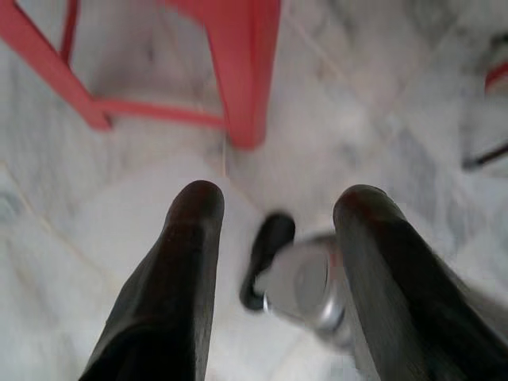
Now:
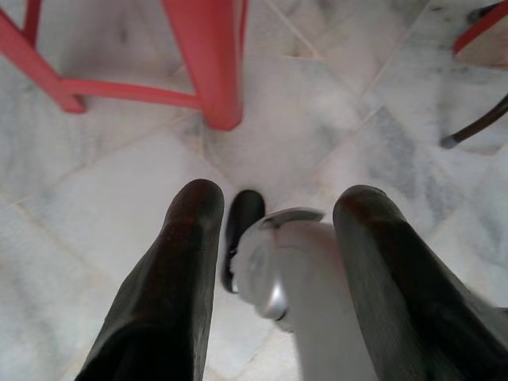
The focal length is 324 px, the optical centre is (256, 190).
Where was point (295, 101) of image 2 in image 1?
[318, 122]
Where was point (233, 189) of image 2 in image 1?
[257, 210]
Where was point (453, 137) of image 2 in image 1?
[476, 161]
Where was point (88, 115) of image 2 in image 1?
[115, 133]
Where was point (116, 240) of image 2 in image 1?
[138, 256]
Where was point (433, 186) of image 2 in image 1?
[455, 208]
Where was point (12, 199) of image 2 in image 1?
[38, 213]
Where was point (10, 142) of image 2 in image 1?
[39, 157]
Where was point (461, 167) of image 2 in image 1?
[483, 191]
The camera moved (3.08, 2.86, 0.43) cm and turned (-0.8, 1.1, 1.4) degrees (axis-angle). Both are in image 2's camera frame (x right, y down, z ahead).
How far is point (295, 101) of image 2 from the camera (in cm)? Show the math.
Match in image 1: (318, 122)
Lens distortion: small
Corrected for the turn = (318, 122) rotated by (0.8, -1.1, -1.4) degrees = (310, 116)
Shift in x = 310 - 295 = 15 px
Pixels from centre = 310 - 256 = 54 px
Depth = (focal length * move right - pixels from centre * move ahead) / shift = (324 * 3.08 - 54 * 0.43) / 15 = (997.92 - 23.22) / 15 = 974.7 / 15 = 65.0 cm
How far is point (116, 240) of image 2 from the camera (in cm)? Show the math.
Match in image 1: (138, 256)
Lens distortion: small
Corrected for the turn = (138, 256) rotated by (0.8, -1.1, -1.4) degrees = (133, 255)
Shift in x = 133 - 116 = 17 px
Pixels from centre = 133 - 256 = -123 px
Depth = (focal length * move right - pixels from centre * move ahead) / shift = (324 * 3.08 - (-123) * 0.43) / 17 = (997.92 - (-52.89)) / 17 = 1050.81 / 17 = 61.8 cm
